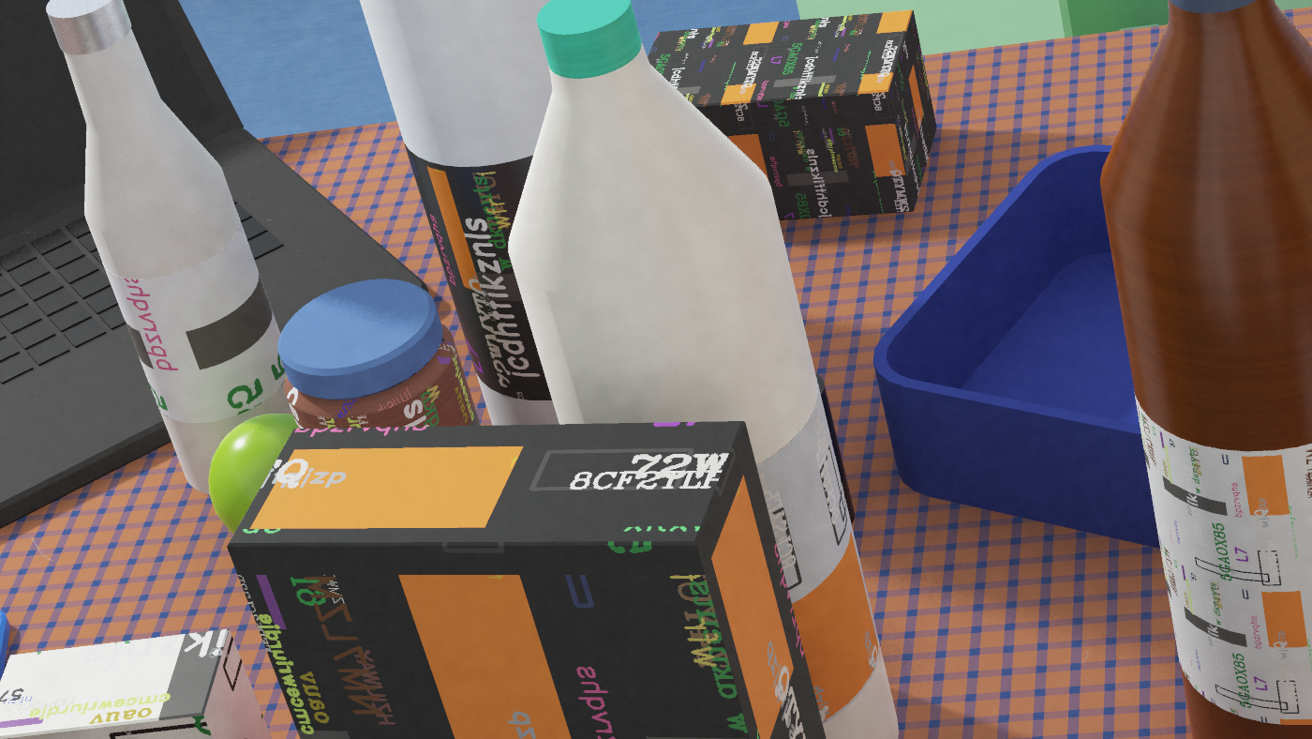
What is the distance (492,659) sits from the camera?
963mm

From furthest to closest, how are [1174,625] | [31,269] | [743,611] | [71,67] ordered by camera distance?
[31,269] > [71,67] > [1174,625] > [743,611]

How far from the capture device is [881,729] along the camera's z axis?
3.641 feet

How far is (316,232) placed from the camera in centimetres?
149.5

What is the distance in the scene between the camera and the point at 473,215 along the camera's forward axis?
123.6 cm

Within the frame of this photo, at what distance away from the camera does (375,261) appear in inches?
57.52

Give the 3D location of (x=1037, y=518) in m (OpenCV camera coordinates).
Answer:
(0.149, 0.058, 1.212)

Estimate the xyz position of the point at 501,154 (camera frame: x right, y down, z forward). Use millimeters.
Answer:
(-60, -84, 1216)

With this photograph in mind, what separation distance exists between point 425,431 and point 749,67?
0.475m

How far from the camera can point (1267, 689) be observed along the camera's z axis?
3.365 ft

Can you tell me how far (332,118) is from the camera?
3619 mm

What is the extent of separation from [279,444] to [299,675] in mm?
297

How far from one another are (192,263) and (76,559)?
0.147 meters

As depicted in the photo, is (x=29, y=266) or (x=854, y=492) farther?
(x=29, y=266)

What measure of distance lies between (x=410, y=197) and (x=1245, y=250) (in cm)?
67.3

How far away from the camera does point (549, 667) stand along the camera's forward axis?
37.74 inches

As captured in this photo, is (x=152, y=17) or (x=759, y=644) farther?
(x=152, y=17)
